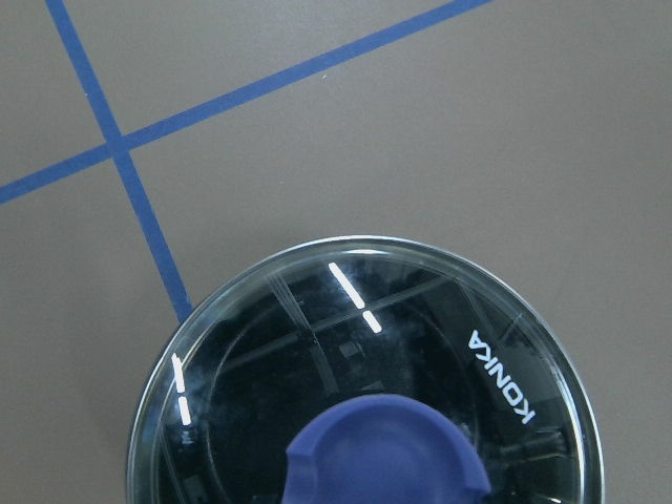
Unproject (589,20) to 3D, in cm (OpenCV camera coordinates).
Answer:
(16.8, -15.5, 32.2)

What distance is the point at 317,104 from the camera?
30.7 centimetres

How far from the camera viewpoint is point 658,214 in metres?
0.305

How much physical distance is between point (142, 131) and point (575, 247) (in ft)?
0.907

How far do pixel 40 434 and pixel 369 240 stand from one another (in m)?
0.215

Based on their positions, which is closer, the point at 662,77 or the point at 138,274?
the point at 138,274

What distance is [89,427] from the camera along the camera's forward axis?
275 mm

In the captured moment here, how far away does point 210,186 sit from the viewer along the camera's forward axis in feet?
0.975

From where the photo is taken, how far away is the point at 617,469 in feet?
0.924

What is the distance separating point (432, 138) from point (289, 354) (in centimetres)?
16.1

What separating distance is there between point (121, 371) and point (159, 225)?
3.44 inches

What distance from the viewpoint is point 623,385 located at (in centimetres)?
28.9

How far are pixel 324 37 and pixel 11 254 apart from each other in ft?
0.766

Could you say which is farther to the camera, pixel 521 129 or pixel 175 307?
pixel 521 129

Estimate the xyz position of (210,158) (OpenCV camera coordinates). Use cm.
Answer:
(-7.7, -5.9, 30.0)

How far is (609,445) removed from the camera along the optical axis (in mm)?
284

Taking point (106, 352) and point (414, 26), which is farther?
point (414, 26)

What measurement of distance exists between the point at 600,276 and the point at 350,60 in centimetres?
20.6

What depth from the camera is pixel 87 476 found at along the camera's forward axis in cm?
27.1

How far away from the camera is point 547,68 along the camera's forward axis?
0.316 metres

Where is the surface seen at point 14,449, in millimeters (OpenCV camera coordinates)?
(-181, 110, 272)
